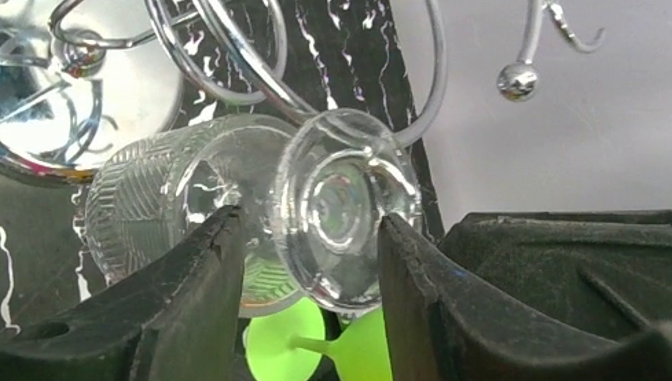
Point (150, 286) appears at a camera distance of 9.4 cm.
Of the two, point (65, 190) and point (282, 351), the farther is point (282, 351).
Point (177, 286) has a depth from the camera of 9.4 cm.
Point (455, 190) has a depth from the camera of 60.2 cm.
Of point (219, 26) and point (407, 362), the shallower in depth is point (407, 362).
